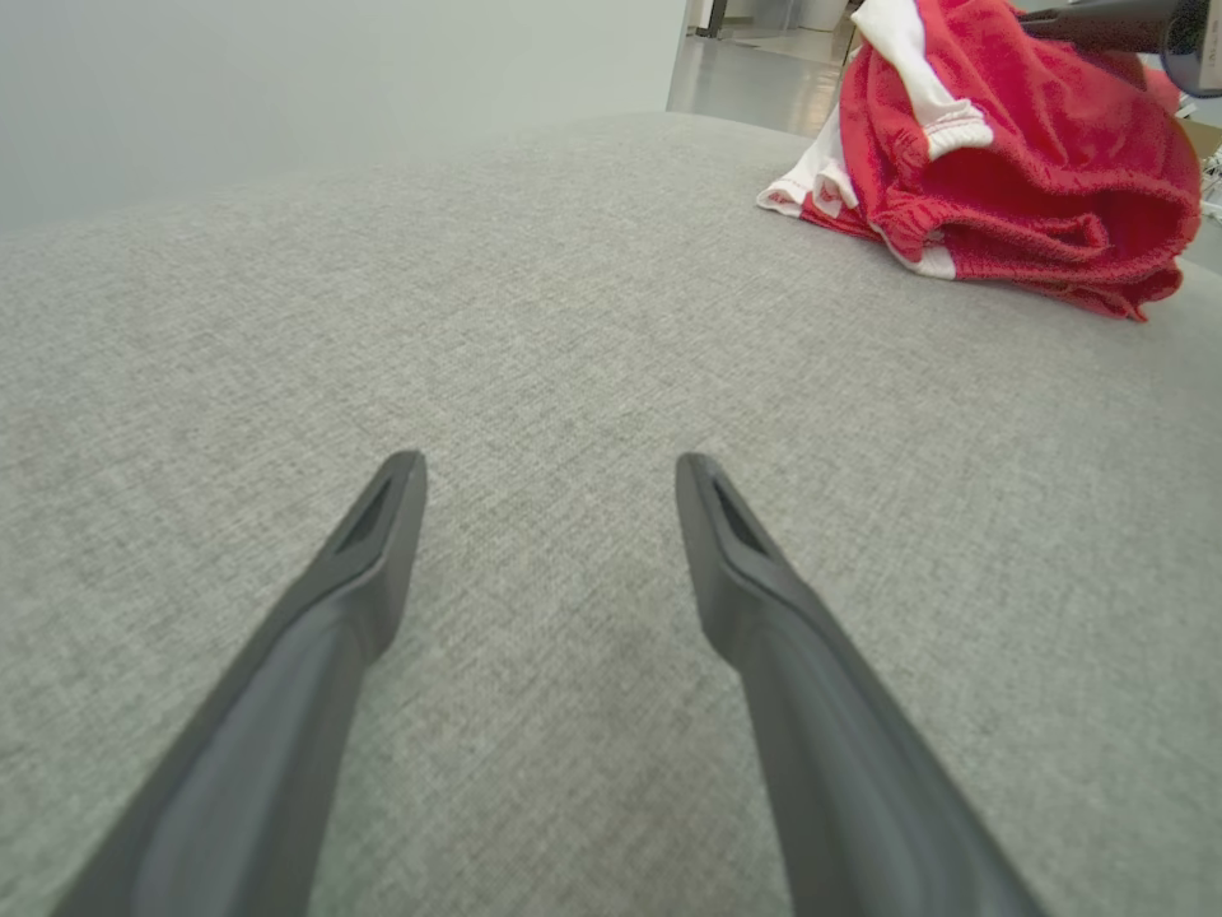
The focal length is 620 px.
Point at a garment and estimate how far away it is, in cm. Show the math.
Position in the image: (1015, 153)
Endpoints: (842, 85), (1193, 236)
Size in the image = √((1193 − 842)² + (236 − 85)²) = 382 px
True size ≈ 14.4 cm
Depth = focal length × true size ÷ size in the image = 620 × 14.4 ÷ 382 = 23.4 cm
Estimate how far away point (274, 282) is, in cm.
18.2
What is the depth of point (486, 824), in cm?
7.8
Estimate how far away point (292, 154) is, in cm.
57.9
